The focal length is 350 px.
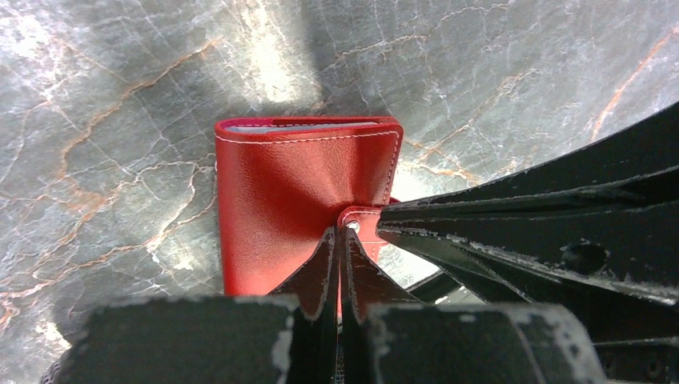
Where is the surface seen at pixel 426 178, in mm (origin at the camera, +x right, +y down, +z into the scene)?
(43, -8, 187)

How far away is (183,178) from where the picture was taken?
12.7 centimetres

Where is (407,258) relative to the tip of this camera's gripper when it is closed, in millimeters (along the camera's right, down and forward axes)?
(41, 22, 67)

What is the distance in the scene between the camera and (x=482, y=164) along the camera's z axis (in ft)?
0.664

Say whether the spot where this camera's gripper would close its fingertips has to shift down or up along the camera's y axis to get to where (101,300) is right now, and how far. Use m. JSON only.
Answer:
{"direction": "down", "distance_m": 0.024}

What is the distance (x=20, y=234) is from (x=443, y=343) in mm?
140

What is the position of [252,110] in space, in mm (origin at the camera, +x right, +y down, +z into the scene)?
(-34, -30, 126)

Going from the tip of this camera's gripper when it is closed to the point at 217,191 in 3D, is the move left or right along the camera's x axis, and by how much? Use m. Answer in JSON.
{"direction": "left", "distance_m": 0.048}

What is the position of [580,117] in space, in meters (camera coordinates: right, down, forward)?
(0.154, -0.050, 0.224)

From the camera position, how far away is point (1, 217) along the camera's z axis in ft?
0.350

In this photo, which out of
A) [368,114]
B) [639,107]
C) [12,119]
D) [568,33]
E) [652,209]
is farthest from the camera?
[639,107]

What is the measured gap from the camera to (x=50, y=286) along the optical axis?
0.408ft

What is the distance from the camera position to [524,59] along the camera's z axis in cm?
17.5

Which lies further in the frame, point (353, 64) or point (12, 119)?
point (353, 64)

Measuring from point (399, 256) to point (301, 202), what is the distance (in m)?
0.097

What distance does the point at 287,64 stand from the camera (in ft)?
0.404

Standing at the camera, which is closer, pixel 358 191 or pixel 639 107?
pixel 358 191

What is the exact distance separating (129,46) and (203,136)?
0.034 meters

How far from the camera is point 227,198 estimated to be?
128 mm

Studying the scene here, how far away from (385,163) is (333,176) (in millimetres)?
25

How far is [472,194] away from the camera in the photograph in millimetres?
116

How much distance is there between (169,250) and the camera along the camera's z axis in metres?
0.139

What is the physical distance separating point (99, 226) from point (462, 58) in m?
0.162

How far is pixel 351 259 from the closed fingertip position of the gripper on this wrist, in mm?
44

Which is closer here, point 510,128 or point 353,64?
point 353,64

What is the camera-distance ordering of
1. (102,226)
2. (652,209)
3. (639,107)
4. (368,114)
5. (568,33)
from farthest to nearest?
(639,107)
(568,33)
(368,114)
(102,226)
(652,209)

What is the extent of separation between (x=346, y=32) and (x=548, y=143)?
0.540ft
